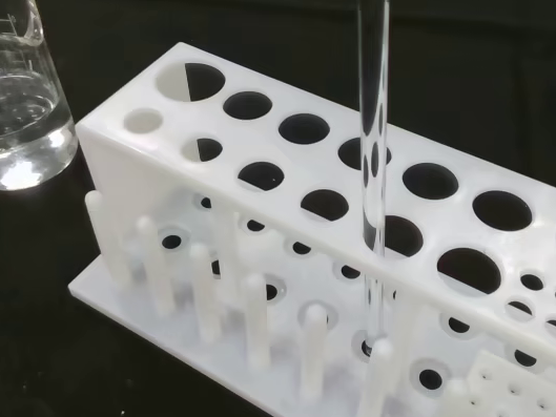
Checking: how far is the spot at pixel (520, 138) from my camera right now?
388 mm.

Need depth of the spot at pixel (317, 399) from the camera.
270 mm.

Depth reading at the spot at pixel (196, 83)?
287 mm.

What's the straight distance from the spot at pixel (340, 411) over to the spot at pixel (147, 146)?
133 mm.

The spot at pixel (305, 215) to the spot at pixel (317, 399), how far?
91 mm.

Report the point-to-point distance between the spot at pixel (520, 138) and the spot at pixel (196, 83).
210 mm.

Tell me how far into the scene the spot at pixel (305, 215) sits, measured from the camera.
223 mm.

